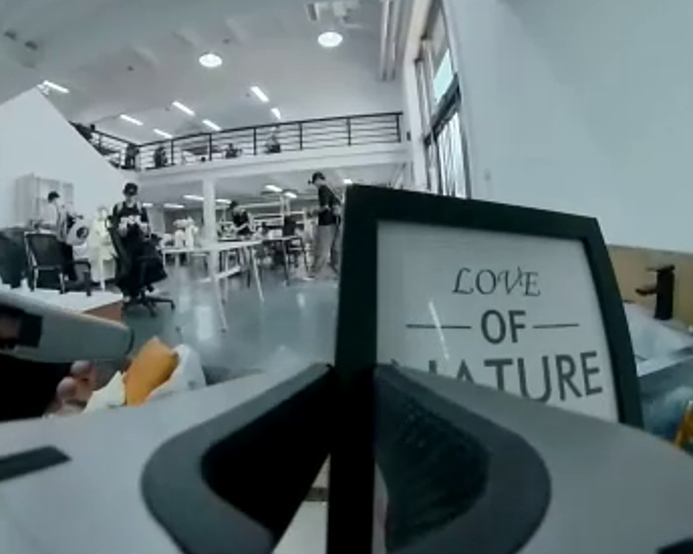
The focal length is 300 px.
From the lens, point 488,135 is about 2.11 meters away.
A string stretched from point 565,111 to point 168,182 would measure 7.04 meters.
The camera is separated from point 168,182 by 5.94 meters.
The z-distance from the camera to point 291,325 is 2.75 meters.
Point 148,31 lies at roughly 1.43 meters from the camera.
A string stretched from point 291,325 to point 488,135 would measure 2.34 meters.
